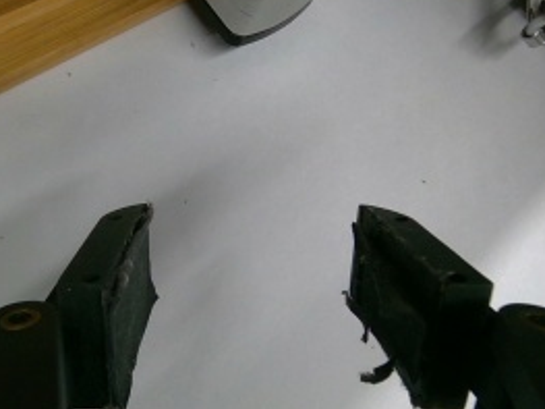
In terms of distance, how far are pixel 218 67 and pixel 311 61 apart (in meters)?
0.046

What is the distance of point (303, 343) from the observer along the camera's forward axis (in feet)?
0.592

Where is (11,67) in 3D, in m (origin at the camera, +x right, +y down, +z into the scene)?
(-0.089, -0.047, 0.144)

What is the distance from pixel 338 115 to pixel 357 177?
30 millimetres

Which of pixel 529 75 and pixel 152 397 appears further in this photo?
pixel 529 75

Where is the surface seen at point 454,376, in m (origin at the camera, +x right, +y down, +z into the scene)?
(0.031, 0.029, 0.079)

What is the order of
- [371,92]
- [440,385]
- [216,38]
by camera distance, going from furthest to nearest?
1. [371,92]
2. [216,38]
3. [440,385]

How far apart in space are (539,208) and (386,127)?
102 mm

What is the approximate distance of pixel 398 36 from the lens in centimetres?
23.8

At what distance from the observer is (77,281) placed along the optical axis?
0.070m

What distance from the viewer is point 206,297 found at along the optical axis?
16.7 centimetres

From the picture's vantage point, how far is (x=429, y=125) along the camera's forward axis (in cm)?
23.4

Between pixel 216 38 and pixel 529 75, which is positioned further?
pixel 529 75

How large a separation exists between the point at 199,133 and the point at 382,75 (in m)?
0.100

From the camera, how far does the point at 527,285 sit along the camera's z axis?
0.791ft

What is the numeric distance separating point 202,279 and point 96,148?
63 millimetres

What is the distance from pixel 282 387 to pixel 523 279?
0.142 meters

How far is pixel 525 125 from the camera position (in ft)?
0.870

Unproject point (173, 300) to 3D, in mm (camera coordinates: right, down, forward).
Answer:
(-37, 35, 161)

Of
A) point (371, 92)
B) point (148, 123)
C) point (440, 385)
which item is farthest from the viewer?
point (371, 92)

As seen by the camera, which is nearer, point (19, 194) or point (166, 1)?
point (19, 194)

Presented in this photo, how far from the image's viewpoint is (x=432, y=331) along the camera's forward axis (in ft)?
0.255

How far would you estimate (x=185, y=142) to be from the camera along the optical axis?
0.176 m
